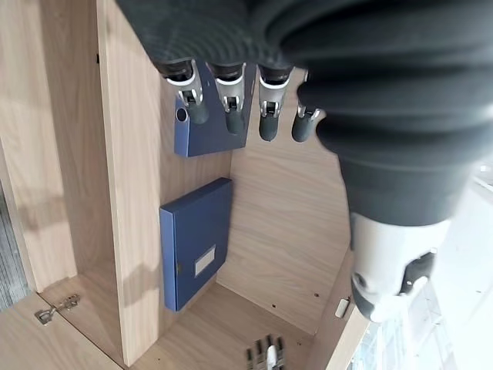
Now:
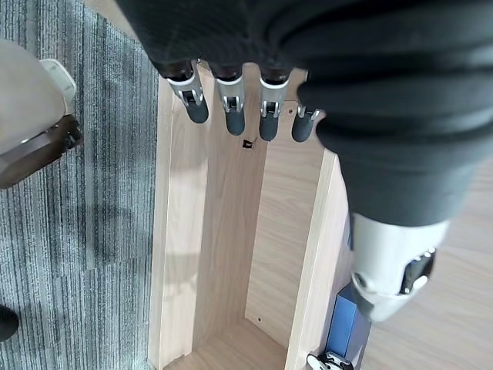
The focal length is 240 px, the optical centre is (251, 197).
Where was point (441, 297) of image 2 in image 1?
[270, 196]
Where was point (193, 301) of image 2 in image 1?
[66, 228]
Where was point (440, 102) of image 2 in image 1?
on the gripper
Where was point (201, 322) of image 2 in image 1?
[82, 247]
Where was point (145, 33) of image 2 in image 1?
on the gripper
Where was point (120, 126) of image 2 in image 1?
out of view
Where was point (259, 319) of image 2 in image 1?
hidden
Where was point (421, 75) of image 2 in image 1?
on the gripper
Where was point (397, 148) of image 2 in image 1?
on the gripper
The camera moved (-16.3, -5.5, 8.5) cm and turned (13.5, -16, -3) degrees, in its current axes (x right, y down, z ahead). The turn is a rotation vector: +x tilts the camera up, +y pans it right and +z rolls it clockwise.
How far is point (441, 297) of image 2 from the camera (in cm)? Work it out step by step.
Same point in image 1: (270, 196)
Lens distortion: small
Without the rotation = (270, 196) rotated by (-13.5, 16, 3) degrees = (341, 259)
Disparity in x = 341 − 441 = -100 px
Pixels from centre = 341 − 251 = 90 px
Depth = (focal length × move right − pixels from centre × move ahead) ÷ disparity = (240 × (-16.3) − 90 × 8.5) ÷ (-100) = (-3912 − 765) ÷ (-100) = -4677 ÷ (-100) = 46.8 cm
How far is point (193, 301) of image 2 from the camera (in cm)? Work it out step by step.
Same point in image 1: (66, 228)
Lens distortion: small
Without the rotation = (66, 228) rotated by (-13.5, 16, 3) degrees = (147, 272)
Disparity in x = 147 − 193 = -46 px
Pixels from centre = 147 − 251 = -104 px
Depth = (focal length × move right − pixels from centre × move ahead) ÷ disparity = (240 × (-16.3) − (-104) × 8.5) ÷ (-46) = (-3912 − (-884)) ÷ (-46) = -3028 ÷ (-46) = 65.8 cm
